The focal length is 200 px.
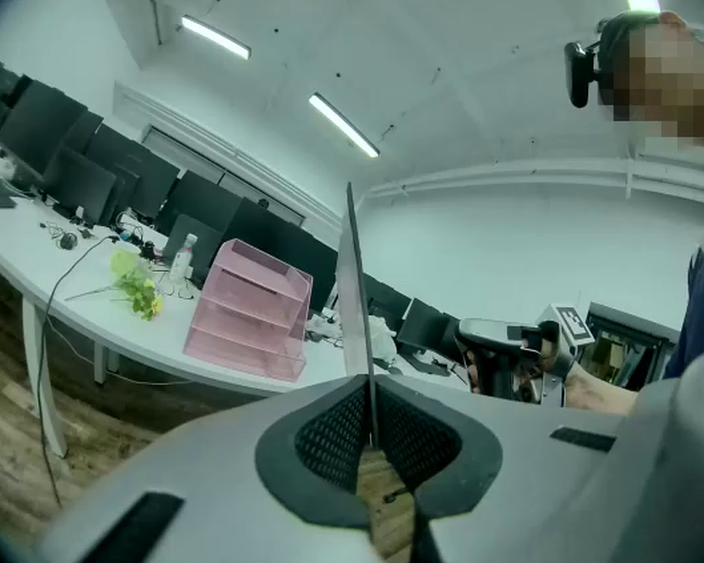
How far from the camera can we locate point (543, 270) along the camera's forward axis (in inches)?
56.33

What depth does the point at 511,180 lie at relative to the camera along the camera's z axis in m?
1.606

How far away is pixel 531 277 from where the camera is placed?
4.954 feet

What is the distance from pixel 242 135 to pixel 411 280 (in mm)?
3477

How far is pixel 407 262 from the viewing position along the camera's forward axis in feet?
9.150

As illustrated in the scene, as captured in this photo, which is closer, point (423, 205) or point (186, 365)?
point (186, 365)

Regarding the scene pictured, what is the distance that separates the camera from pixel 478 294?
6.191 ft

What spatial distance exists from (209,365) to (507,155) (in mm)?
3222

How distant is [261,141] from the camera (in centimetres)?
277.5

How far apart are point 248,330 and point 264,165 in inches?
131.02

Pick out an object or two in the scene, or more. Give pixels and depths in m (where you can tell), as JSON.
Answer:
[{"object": "notebook", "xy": [354, 289]}, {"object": "tiered pink rack", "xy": [252, 313], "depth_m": 0.455}]

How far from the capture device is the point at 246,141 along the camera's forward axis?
2.672 metres

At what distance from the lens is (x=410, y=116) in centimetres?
213.0

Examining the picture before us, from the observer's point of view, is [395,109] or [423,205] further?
[423,205]

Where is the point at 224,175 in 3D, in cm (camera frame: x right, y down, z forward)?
(-219.2, -179.0, 289.2)

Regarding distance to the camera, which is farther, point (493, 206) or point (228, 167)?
point (228, 167)

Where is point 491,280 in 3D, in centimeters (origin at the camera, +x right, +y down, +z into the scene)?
(145.1, -0.9, 182.1)

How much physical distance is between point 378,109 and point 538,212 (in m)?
2.397
